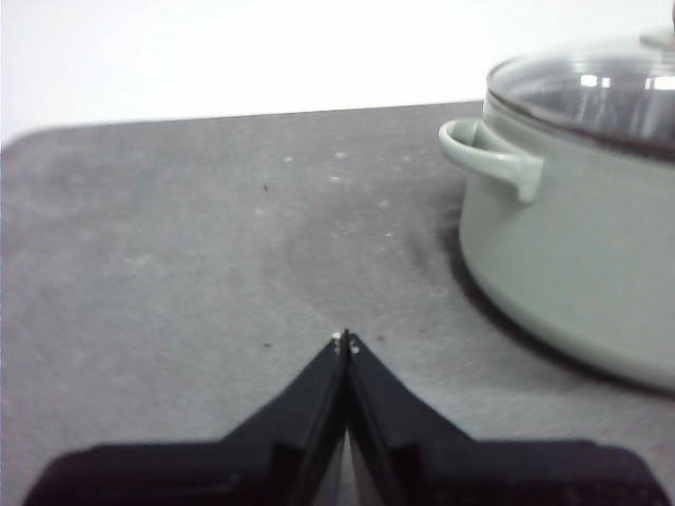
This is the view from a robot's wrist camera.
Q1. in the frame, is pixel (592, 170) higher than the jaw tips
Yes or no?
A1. Yes.

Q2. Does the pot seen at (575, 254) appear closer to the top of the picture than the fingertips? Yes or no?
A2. Yes.

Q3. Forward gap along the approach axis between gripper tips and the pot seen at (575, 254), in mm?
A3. 112 millimeters ahead.

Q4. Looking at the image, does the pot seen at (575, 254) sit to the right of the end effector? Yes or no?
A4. Yes.

